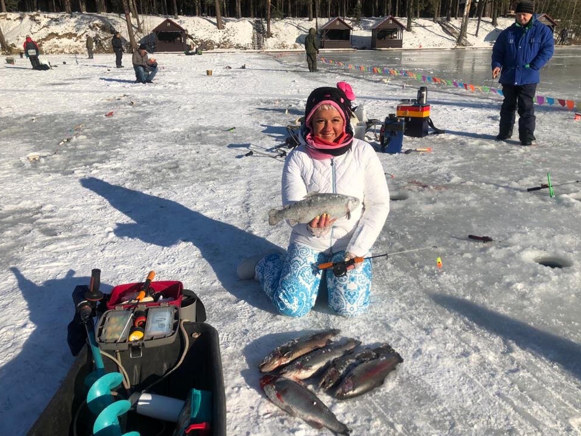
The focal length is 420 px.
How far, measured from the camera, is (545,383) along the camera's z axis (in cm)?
251

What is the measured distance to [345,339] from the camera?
290 centimetres

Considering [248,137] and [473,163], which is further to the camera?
[248,137]

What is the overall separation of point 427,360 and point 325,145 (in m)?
1.60

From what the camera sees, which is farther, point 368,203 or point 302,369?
point 368,203

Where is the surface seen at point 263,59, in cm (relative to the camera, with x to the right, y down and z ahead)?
(-195, -1126, 2990)

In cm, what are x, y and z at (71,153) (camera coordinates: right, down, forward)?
(-391, -115, 748)

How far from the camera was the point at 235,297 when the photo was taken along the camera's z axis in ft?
11.3

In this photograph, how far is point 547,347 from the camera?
2778 mm

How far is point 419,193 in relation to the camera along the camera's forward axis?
544cm

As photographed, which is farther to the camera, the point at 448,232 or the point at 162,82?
the point at 162,82

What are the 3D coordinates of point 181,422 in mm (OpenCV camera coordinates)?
(-541, 1015, 2073)

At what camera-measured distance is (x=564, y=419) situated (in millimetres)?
2270

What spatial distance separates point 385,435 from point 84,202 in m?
4.67

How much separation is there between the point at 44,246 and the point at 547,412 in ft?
14.6

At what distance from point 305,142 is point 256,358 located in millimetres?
1556

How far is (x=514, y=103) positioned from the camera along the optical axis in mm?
7328

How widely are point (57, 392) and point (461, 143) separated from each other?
7.44 meters

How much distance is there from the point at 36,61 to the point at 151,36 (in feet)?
76.8

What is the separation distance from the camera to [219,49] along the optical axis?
45.6 m

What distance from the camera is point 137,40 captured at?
4324 centimetres

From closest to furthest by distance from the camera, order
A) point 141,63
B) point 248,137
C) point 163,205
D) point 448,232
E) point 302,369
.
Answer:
point 302,369 → point 448,232 → point 163,205 → point 248,137 → point 141,63

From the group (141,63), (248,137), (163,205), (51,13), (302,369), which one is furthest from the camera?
(51,13)
